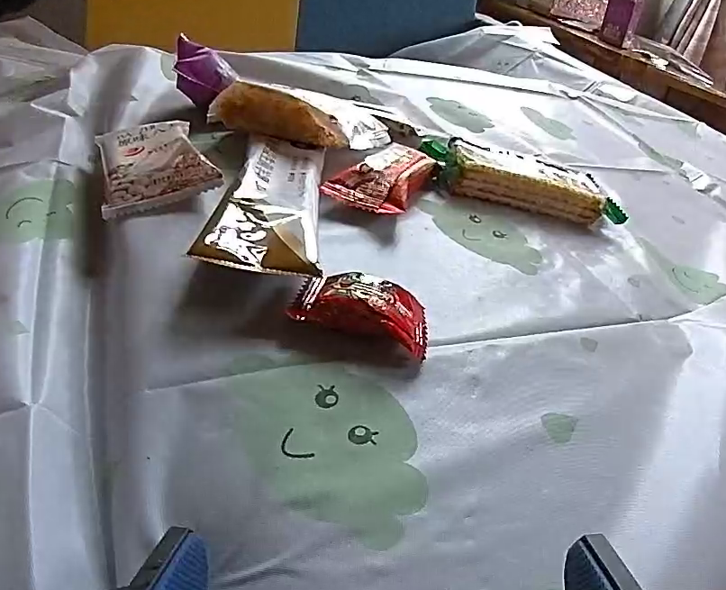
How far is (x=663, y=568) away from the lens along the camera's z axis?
0.384 feet

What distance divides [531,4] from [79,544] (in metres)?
1.439

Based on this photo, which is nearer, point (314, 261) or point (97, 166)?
point (314, 261)

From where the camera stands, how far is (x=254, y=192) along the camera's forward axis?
8.15 inches

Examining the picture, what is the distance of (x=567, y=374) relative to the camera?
0.176 m

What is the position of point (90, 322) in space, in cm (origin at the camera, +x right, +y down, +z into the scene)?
(-8.9, 0.6, 16.5)

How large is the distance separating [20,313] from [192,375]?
0.070 m

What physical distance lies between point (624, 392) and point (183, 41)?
0.306 metres

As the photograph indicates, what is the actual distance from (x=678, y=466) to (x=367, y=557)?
0.105m

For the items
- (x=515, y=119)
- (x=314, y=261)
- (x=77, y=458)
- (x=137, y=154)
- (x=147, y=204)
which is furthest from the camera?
(x=515, y=119)

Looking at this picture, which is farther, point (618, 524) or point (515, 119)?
point (515, 119)

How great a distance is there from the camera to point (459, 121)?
38.4 centimetres

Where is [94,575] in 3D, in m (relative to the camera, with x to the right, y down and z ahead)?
(-0.061, 0.059, 0.101)

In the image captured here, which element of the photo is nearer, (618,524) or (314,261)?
(618,524)

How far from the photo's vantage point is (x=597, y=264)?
251 mm

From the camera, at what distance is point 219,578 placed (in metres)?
0.104

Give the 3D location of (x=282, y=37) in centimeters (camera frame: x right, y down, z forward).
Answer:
(-14.7, -47.3, 92.4)

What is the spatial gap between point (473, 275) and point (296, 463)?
116mm

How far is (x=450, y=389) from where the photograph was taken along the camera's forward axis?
0.161 metres

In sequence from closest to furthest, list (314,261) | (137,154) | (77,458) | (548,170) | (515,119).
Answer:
(77,458) → (314,261) → (137,154) → (548,170) → (515,119)

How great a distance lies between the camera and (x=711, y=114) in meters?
1.194

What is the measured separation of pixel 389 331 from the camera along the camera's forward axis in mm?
164

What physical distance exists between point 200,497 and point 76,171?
0.635 ft
